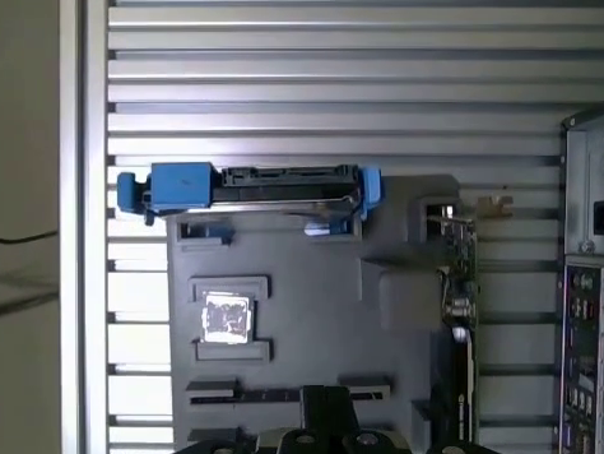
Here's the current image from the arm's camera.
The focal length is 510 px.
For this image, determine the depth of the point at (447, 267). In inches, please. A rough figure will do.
13 in.
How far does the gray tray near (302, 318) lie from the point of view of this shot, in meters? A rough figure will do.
0.37 m.
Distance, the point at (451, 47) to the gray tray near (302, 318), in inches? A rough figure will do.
9 in.
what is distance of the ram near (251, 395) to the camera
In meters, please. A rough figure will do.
0.36 m.
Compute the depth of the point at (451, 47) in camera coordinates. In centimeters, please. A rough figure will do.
38 cm.
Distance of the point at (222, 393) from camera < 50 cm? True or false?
True.
